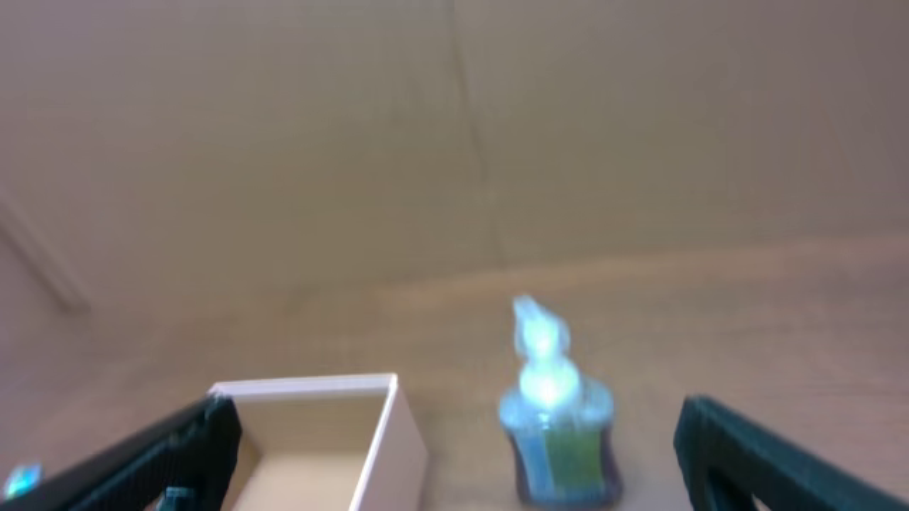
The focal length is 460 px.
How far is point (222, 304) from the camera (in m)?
0.795
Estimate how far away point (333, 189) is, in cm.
66.9
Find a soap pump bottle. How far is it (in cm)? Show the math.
Position in the image: (557, 410)
Edges: (498, 408), (611, 397)
Apparent span = sqrt((611 - 498)**2 + (408 - 397)**2) = 114 px
Real span ~ 8.0 cm
Depth = focal length * real span / apparent span = 460 * 8.0 / 114 = 32.3 cm
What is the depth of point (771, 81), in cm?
50.1
